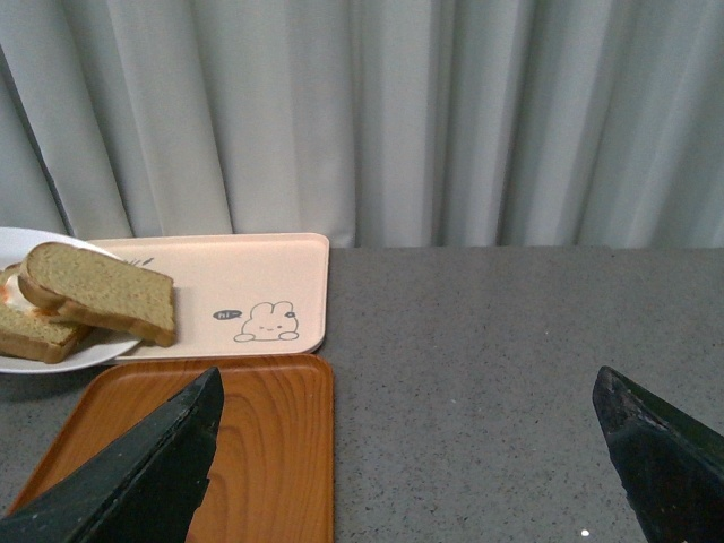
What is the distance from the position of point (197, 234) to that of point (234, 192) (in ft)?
0.28

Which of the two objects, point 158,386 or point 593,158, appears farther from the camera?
point 593,158

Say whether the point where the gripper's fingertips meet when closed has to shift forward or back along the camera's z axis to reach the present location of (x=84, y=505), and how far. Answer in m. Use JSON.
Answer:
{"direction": "back", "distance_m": 0.038}

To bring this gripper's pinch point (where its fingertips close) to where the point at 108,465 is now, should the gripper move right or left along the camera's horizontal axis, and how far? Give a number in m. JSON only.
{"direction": "left", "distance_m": 0.047}

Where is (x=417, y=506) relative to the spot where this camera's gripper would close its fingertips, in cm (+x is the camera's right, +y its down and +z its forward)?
(3.2, 14.1, 21.9)

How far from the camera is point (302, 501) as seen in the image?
0.32 metres

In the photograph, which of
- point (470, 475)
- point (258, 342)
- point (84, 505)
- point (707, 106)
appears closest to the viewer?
point (84, 505)

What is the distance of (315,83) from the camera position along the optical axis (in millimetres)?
539

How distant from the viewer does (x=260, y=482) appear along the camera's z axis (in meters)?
0.33

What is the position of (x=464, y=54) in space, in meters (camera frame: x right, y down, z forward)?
(0.125, -0.274, 0.553)

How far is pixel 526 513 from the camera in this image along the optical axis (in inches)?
12.37

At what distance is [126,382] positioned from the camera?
42.5 cm

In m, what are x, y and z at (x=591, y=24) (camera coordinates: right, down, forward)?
(0.261, -0.288, 0.509)

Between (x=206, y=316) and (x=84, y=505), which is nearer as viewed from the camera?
(x=84, y=505)

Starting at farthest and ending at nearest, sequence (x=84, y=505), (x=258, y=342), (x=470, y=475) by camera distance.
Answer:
(x=258, y=342), (x=470, y=475), (x=84, y=505)

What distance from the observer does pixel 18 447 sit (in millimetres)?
368

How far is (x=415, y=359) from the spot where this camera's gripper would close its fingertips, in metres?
0.36

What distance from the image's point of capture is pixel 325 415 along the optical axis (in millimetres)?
386

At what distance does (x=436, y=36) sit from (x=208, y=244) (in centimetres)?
40.7

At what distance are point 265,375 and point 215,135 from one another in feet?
1.09

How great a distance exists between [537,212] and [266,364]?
17.18 inches

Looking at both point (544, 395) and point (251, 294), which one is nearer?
point (544, 395)

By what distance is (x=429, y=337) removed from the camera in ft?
1.57

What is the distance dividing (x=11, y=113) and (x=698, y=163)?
87.8 centimetres

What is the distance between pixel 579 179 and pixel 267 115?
423mm

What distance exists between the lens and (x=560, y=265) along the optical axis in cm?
61.1

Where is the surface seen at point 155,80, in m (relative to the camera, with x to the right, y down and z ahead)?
(-0.240, -0.227, 0.518)
